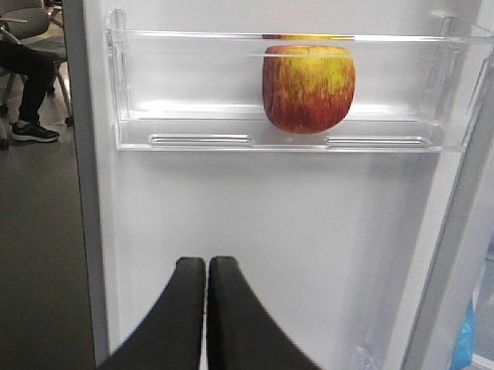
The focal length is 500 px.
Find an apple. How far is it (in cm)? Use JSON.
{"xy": [308, 79], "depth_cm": 34.1}
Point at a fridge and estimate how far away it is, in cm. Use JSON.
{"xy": [357, 224], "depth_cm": 48.3}
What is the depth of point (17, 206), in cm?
230.2
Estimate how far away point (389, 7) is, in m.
0.39
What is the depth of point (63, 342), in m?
1.51
